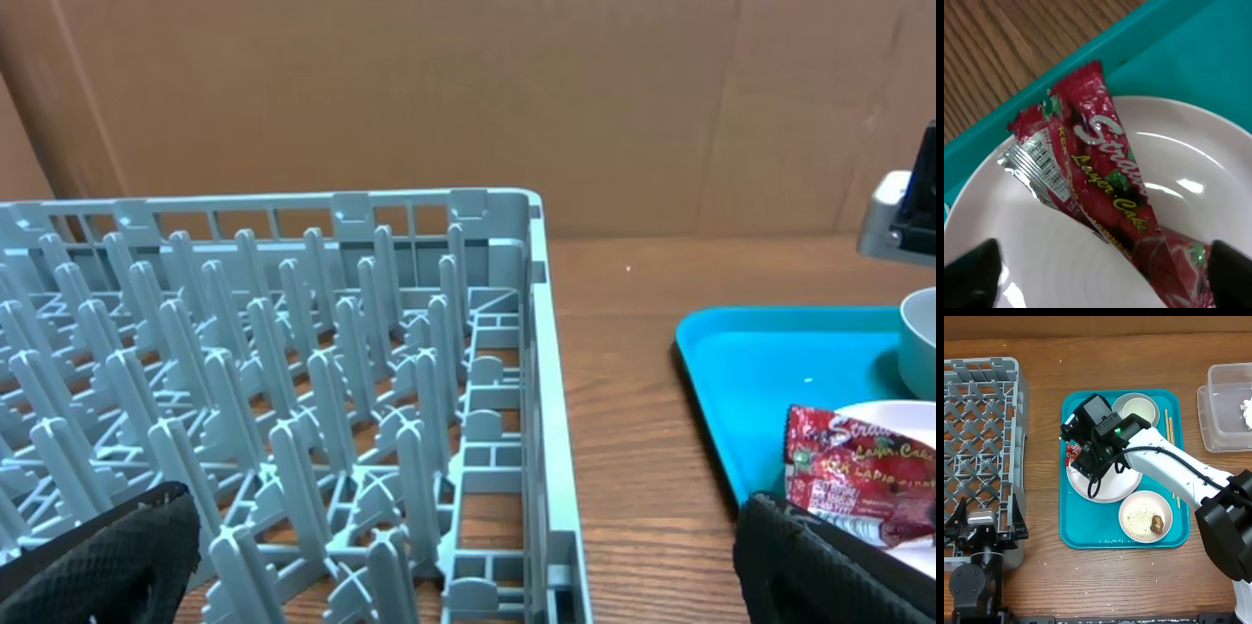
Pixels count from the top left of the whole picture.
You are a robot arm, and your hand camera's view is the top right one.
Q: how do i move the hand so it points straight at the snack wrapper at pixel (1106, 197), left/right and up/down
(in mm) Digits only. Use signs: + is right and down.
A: +1, -15
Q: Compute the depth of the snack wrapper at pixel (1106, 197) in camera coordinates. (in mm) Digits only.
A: 100
